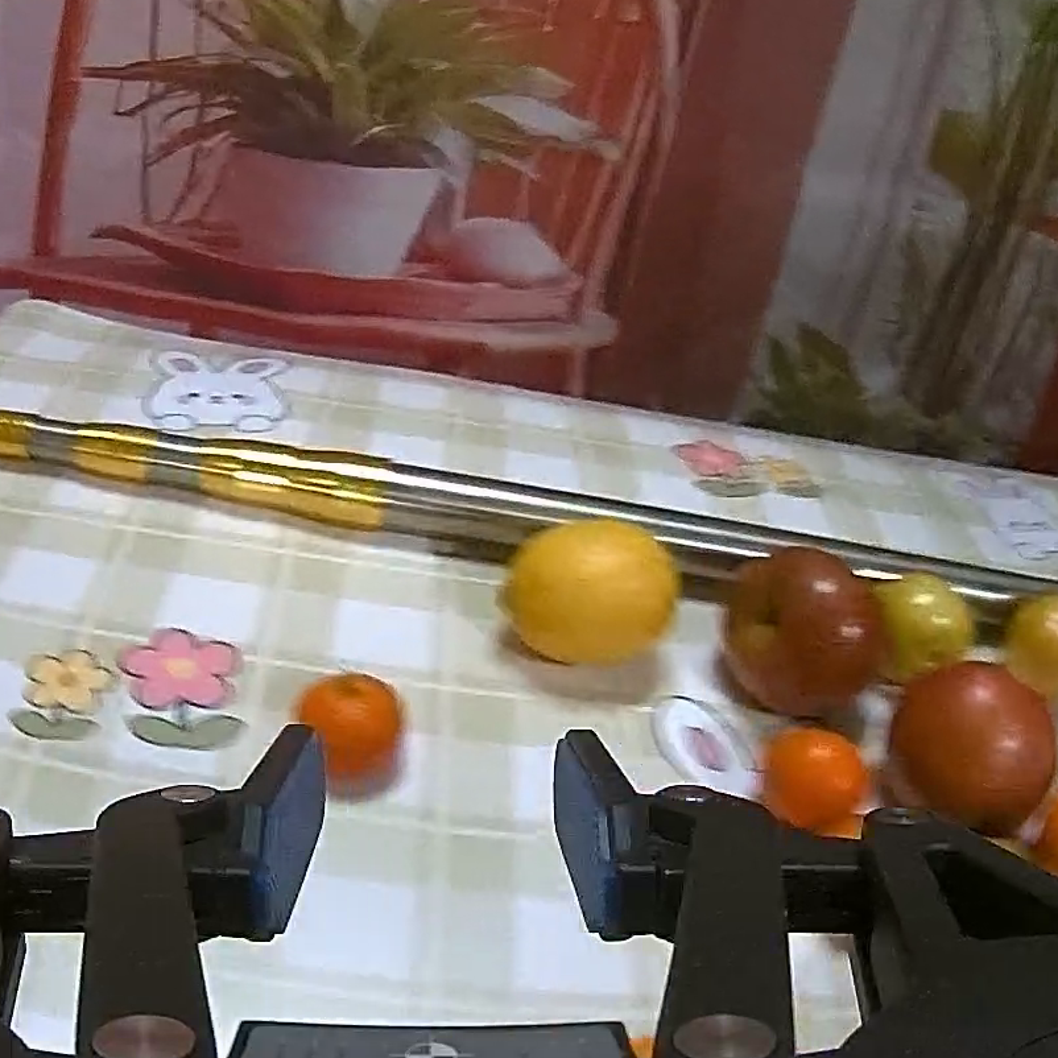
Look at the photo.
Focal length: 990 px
If this image were projected onto a see-through screen, is the orange at pixel [354, 710] on the left or right for viewers on the projector's side?
A. left
B. right

A

Which way should I push the orange at pixel [354, 710] to get it farther from the lemon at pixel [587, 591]: left or right, from the camera's view?
A. left
B. right

A

